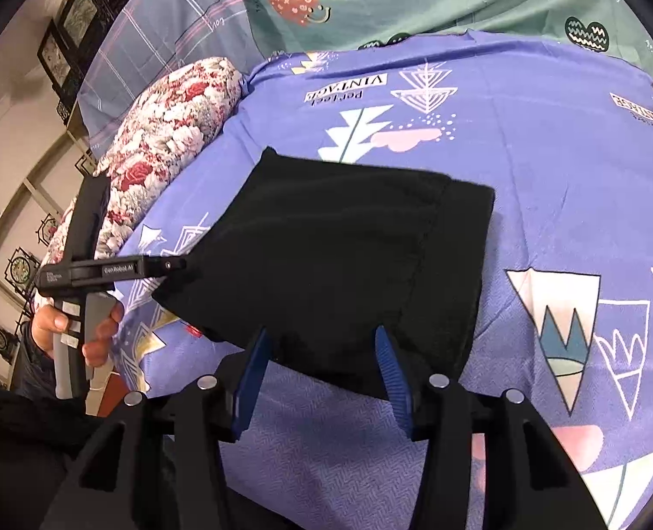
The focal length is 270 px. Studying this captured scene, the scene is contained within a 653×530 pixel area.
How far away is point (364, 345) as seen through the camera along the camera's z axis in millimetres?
138

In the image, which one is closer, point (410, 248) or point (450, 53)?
point (410, 248)

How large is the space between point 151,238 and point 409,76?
54.5 cm

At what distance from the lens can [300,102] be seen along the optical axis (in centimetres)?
45.1

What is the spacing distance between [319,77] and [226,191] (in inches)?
13.53

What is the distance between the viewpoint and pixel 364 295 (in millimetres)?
152

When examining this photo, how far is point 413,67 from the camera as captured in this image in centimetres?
37.2

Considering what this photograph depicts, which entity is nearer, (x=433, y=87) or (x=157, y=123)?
(x=433, y=87)

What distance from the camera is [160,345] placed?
0.718ft

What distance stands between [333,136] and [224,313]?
0.943 feet

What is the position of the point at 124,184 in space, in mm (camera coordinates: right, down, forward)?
(-429, -171, 425)

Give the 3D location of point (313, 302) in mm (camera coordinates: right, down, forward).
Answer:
(-8, 23, 161)

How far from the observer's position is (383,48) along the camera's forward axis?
45.9cm

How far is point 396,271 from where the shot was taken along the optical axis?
0.502 ft

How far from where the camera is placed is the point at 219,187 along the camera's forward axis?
40.5 cm

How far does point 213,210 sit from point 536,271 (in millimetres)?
405

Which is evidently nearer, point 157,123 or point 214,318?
point 214,318

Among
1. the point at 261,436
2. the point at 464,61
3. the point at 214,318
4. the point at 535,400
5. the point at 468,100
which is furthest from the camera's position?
the point at 464,61

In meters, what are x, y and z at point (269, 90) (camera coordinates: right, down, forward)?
(-0.137, -0.424, 0.536)

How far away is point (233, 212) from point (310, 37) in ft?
2.080

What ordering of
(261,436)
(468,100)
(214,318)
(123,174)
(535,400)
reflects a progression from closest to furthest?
(535,400) < (261,436) < (214,318) < (468,100) < (123,174)

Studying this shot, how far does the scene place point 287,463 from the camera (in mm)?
120

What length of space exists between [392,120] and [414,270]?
26.9cm
